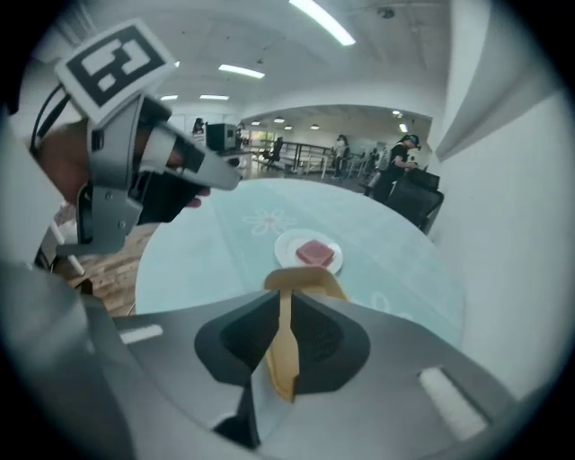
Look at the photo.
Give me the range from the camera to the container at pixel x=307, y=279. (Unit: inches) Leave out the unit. 8.8
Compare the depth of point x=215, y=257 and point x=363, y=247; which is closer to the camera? point x=215, y=257
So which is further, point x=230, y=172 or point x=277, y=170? point x=277, y=170
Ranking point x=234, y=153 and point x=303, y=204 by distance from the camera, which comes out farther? point x=234, y=153
